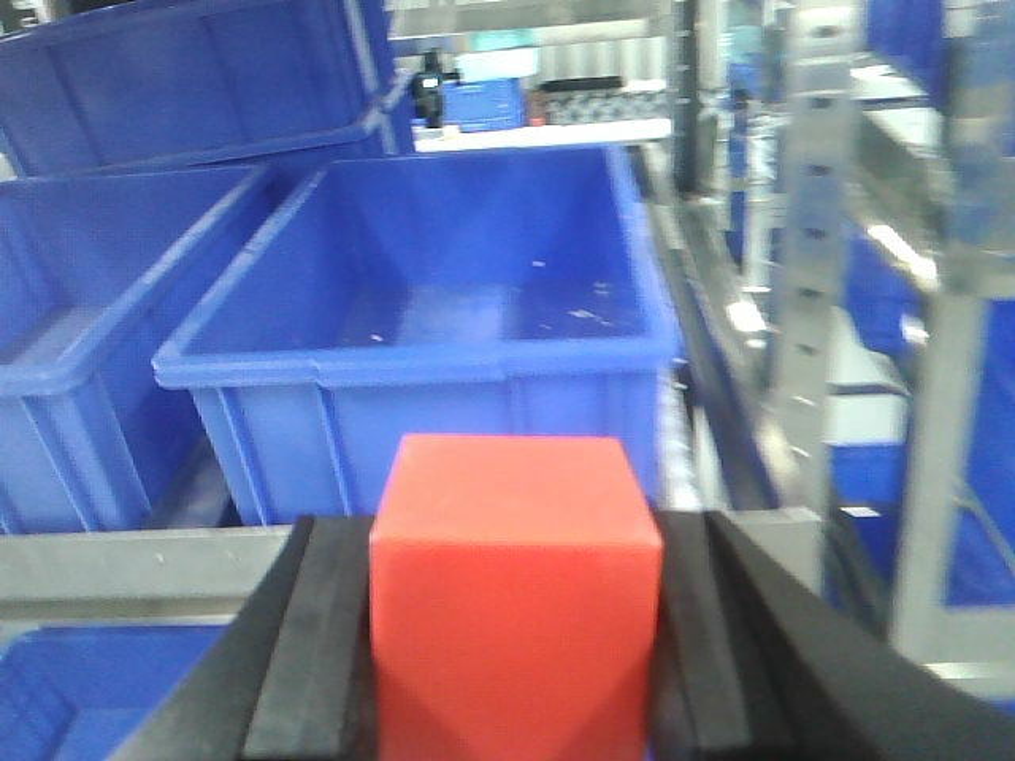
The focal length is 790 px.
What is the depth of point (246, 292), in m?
0.627
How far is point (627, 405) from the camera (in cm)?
50.4
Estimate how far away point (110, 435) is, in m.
0.576
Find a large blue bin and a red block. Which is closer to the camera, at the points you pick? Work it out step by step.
Large blue bin: at (473, 292), depth ≈ 94.1 cm
Red block: at (516, 546), depth ≈ 8.2 cm
Depths: 8.2 < 94.1
Closer to the camera: red block
